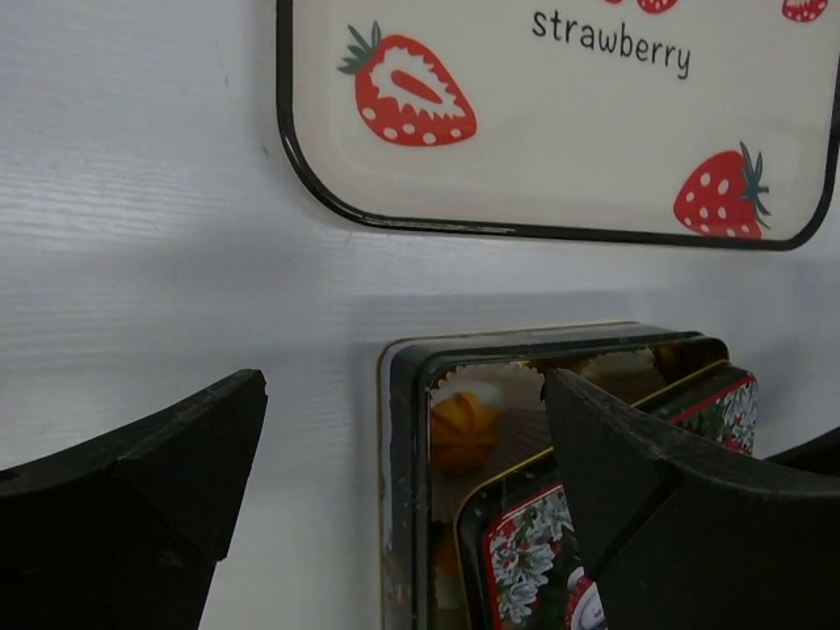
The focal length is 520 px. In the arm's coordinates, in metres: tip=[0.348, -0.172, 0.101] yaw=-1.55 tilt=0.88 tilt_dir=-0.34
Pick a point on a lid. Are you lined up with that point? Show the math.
Lid: pixel (532, 553)
Spot straight below the gripper: (333, 343)
Offset right in the picture ~ 0.057 m
Offset up in the picture ~ -0.074 m
Picture right, in the arm's axes = (cos(yaw), sin(yaw)) = (cos(-1.55), sin(-1.55)) = (0.021, -1.000)
Picture up, in the arm's axes = (-sin(yaw), cos(yaw)) = (1.000, 0.021)
Move = offset right * picture right + offset up * picture up = 0.057 * (0.021, -1.000) + (-0.074) * (1.000, 0.021) = (-0.073, -0.059) m
New position = tip + move = (0.348, -0.172) + (-0.073, -0.059) = (0.275, -0.231) m
Length of the move = sqrt((-0.073)**2 + (-0.059)**2) = 0.094 m
Lined up (within 0.02 m)? 0.094 >= 0.02, so no
